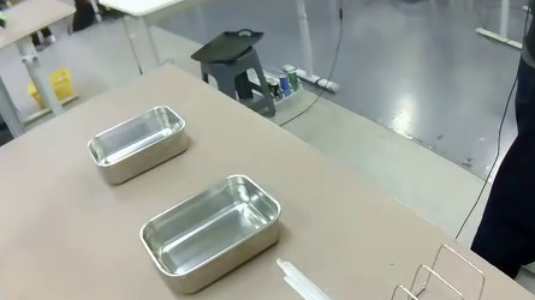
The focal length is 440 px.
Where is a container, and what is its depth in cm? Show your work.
Position in the image: (207, 235)
Endpoints: (157, 265), (273, 198)
Size in the image = √((273 - 157)² + (265 - 198)²) = 134 px
True size ≈ 19.1 cm
Depth = focal length × true size / size in the image = 440 × 19.1 / 134 = 62.7 cm
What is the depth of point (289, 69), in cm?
267.7
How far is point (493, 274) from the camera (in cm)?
48.9
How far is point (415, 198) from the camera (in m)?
1.803
